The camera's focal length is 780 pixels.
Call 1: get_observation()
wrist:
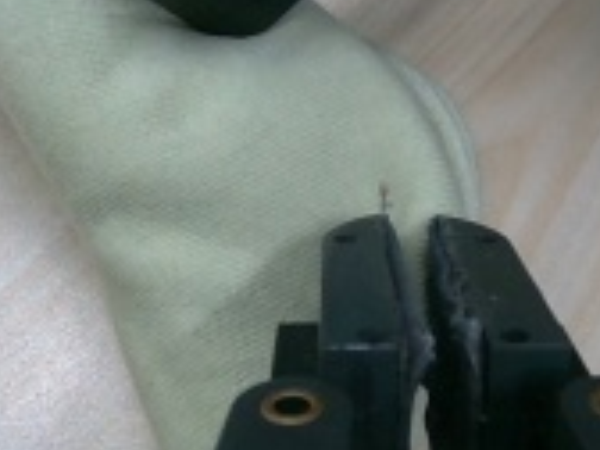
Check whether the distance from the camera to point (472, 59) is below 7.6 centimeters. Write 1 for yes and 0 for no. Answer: 0
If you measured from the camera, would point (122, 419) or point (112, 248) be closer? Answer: Point (112, 248).
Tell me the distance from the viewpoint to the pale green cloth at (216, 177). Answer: It's about 9.6 centimeters away.
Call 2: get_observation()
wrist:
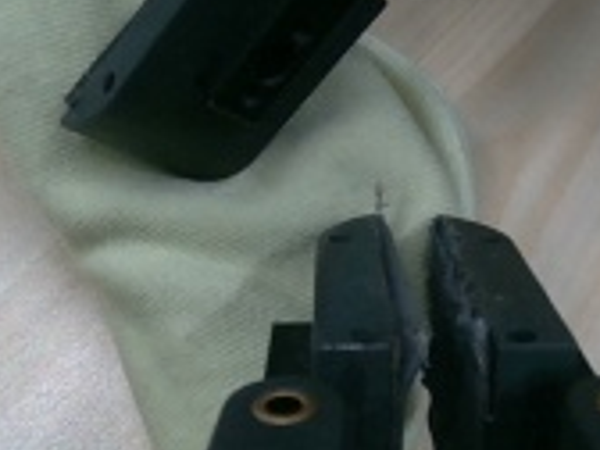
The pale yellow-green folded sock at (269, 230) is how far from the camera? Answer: About 10.0 centimeters.
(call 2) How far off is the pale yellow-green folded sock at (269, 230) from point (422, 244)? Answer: It's about 2.1 centimeters.
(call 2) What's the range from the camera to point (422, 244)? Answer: Depth: 10.4 centimeters.
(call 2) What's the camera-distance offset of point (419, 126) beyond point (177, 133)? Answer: Around 2.2 centimeters deeper.
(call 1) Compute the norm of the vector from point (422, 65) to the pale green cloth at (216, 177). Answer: Around 7.1 centimeters, point to point.
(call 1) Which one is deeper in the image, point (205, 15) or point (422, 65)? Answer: Probably point (422, 65).
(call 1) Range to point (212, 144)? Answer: 9.6 centimeters, roughly.
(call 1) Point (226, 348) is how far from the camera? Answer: 9.3 centimeters.
